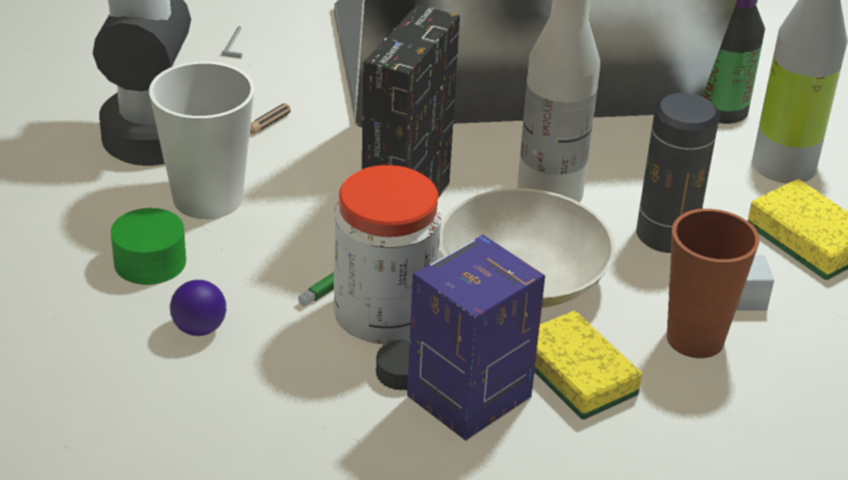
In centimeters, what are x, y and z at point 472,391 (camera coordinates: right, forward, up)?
(3.5, 113.1, -10.9)

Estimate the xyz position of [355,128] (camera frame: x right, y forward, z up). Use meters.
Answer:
(-0.064, 1.477, 0.105)

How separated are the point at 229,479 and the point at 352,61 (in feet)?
1.819

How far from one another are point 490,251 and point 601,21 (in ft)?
1.103

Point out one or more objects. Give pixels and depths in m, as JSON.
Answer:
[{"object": "sponge", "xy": [804, 227], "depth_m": 1.338}, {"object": "bowl", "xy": [537, 236], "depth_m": 1.343}]

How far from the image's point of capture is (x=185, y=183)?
1333mm

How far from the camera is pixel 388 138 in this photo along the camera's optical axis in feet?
4.185

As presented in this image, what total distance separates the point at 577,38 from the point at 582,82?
3.8cm

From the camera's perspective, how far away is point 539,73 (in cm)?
131.1

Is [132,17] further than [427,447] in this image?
Yes

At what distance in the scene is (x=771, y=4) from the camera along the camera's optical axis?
1697 mm

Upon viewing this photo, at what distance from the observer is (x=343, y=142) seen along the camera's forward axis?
4.785ft

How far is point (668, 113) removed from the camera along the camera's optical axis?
127.5cm

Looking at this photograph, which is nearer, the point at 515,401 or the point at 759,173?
the point at 515,401

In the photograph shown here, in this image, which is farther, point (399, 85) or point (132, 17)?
point (132, 17)

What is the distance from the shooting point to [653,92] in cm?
148.5

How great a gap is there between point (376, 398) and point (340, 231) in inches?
5.11

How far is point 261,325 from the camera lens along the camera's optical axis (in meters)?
1.253
